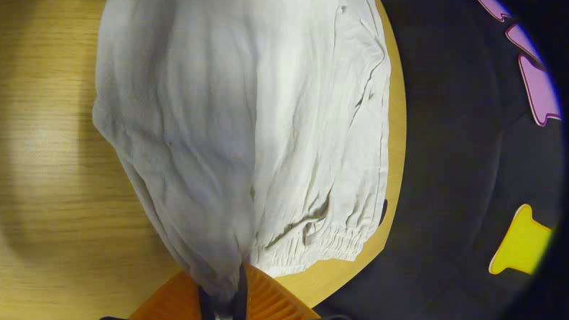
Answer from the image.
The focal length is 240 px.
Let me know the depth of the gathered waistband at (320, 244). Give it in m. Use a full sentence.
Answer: The gathered waistband at (320, 244) lies at roughly 0.216 m from the camera.
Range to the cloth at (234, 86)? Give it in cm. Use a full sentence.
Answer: From the viewpoint of this photo, the cloth at (234, 86) is 12.4 cm away.
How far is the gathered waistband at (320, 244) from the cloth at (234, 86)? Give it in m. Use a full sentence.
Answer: The 3D distance between the gathered waistband at (320, 244) and the cloth at (234, 86) comes to 0.183 m.
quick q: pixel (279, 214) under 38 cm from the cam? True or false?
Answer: True
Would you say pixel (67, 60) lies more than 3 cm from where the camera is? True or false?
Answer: True
